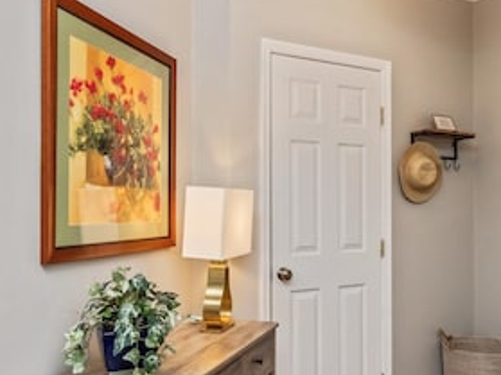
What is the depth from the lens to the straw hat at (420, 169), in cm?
302.5
